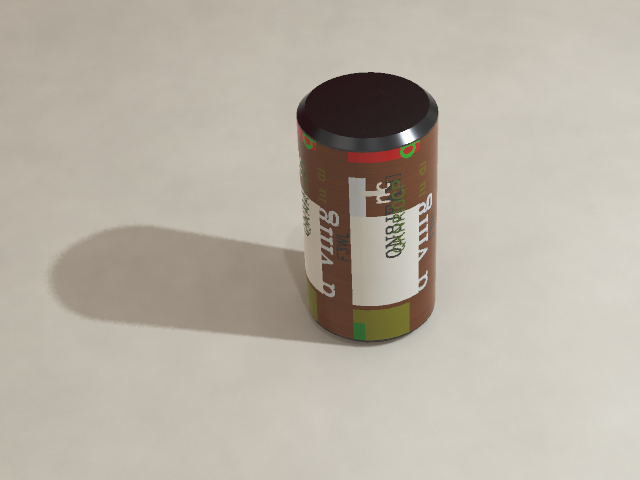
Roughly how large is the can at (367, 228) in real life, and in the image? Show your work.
Real span: about 13.3 cm
Edge pixels: (367, 72), (367, 341)
Span in pixels = 341 - 72 = 269 px
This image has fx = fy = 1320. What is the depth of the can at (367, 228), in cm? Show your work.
Depth = focal length * real span / span in pixels = 1320 * 13.3 / 269 = 65.3 cm
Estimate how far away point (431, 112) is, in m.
0.604
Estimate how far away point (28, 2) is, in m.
0.972
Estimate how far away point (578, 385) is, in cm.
63.1
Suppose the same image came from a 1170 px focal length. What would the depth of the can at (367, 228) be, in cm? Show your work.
Depth = focal length * real span / span in pixels = 1170 * 13.3 / 269 = 57.8 cm
